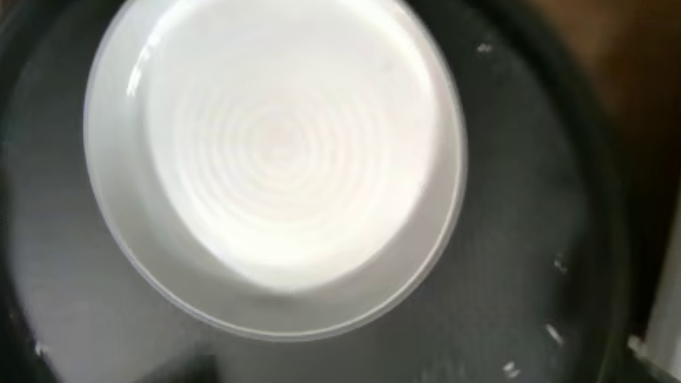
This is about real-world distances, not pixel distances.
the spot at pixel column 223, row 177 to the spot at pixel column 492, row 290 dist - 5.9 inches.
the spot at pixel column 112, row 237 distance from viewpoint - 12.5 inches.
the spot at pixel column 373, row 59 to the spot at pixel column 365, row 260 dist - 4.0 inches.
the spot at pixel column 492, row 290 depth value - 10.4 inches.
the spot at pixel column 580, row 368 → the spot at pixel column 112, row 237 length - 10.1 inches.
